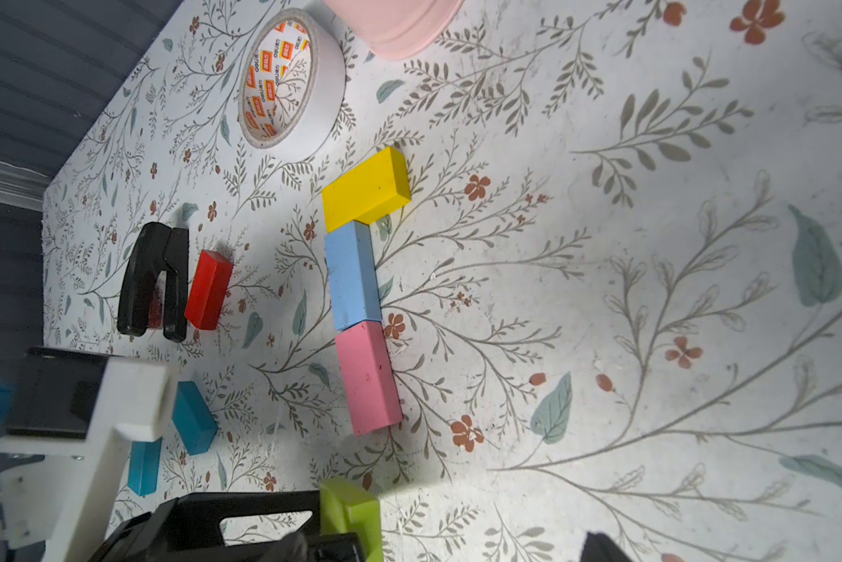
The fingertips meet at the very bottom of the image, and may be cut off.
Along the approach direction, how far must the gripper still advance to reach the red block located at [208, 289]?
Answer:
about 24.7 cm
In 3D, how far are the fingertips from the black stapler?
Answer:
about 38.9 cm
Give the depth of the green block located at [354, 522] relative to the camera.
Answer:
about 17.9 cm
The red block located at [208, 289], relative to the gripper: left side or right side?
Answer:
left
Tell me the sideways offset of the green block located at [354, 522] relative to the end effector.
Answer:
left: 4.5 cm
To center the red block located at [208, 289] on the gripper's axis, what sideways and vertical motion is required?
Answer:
left: 20.9 cm and down: 2.7 cm
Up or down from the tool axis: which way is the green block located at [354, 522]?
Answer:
down
